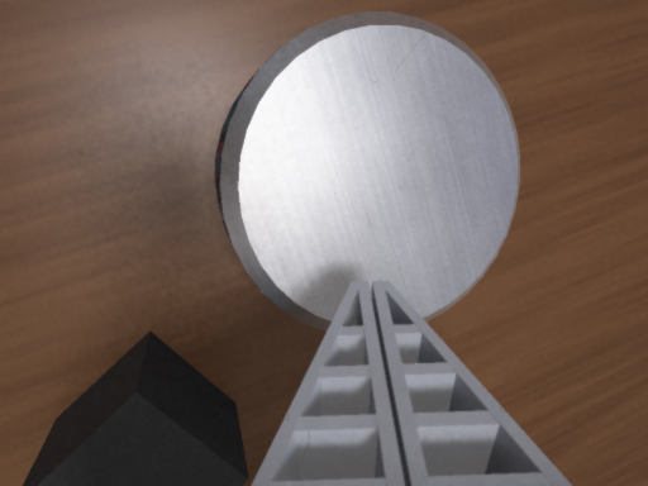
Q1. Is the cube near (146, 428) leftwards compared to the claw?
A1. Yes

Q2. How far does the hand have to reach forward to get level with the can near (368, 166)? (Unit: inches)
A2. 1.2

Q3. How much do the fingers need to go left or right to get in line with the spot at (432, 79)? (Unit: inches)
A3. 0.7 right

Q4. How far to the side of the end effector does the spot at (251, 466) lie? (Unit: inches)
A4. 1.4 left

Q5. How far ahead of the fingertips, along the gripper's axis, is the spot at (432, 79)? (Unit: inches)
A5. 1.6

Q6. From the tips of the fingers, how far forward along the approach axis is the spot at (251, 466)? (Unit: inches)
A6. 0.6

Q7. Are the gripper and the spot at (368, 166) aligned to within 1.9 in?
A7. Yes

